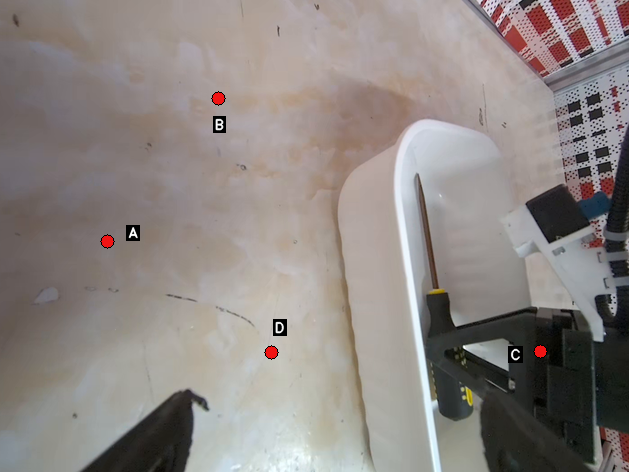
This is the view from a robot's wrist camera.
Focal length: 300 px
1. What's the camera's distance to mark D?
181 millimetres.
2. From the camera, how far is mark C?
175 millimetres.
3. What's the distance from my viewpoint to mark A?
142 millimetres.
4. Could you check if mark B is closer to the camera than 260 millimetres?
Yes.
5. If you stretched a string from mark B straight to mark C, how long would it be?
241 millimetres.
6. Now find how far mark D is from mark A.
100 millimetres.
